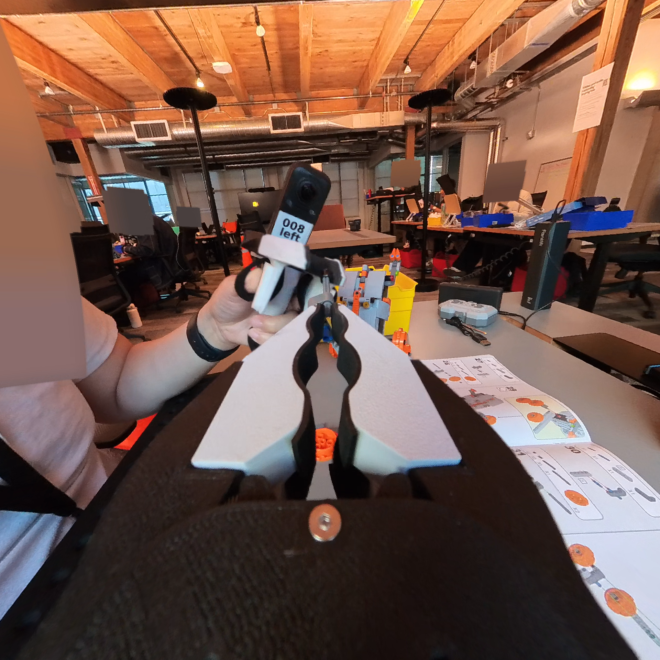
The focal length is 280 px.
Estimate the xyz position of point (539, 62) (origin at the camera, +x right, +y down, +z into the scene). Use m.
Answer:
(3.647, -4.651, 4.813)

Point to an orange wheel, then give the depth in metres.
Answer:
(324,442), 0.290 metres

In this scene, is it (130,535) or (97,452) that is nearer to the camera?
(130,535)

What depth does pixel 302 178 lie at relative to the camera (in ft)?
0.894

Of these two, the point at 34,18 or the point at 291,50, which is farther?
the point at 291,50

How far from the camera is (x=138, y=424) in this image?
942mm

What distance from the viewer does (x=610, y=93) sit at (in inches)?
93.79

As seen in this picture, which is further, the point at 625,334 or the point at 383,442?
the point at 625,334

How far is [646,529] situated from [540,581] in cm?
26.7

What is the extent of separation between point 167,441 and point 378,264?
440.4 centimetres

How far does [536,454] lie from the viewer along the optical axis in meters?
0.259

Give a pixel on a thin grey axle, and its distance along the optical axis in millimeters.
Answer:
(326, 289), 162 millimeters

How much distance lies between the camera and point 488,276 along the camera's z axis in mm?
3154

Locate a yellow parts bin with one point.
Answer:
[402,296]

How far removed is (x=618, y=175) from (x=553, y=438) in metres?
6.948

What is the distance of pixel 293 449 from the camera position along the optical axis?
2.76 inches

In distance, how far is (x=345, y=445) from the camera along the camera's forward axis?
0.076 m

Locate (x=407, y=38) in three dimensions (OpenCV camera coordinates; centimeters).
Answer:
(123.7, -464.9, 441.9)

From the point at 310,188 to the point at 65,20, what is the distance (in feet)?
19.181

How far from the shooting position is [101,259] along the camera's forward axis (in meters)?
2.143
